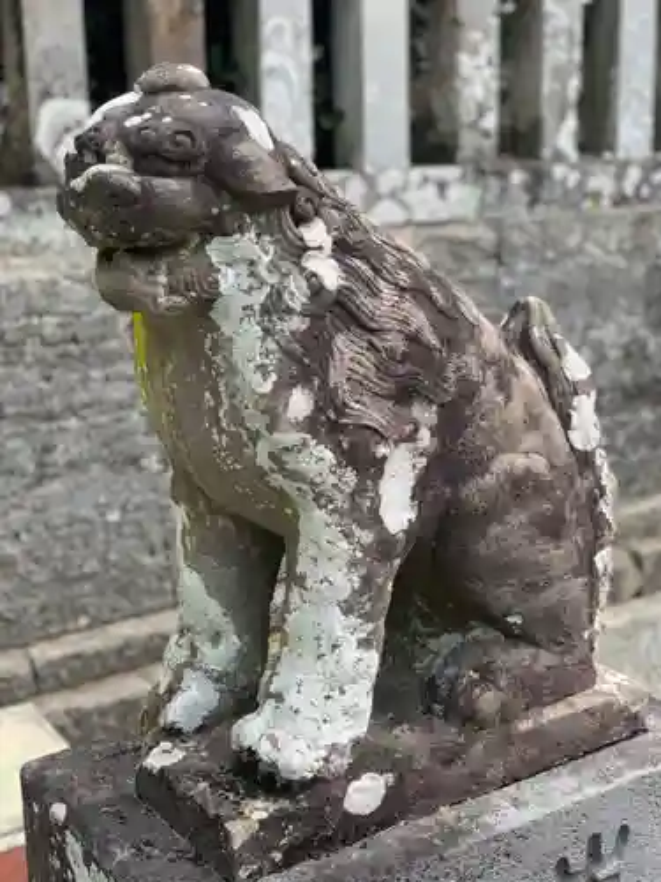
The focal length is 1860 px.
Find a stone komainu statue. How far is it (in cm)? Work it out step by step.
Position in the image: (334, 441)
Opposite edges: (138, 82), (492, 722)
Span in the image = √((492 − 138)² + (722 − 82)²) = 731 px
Real span ≈ 68.0 cm
Distance = focal length × real span / span in the image = 1860 × 68.0 / 731 = 173.0 cm
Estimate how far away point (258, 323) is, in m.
1.671
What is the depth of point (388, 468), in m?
1.729
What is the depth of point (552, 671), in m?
1.897
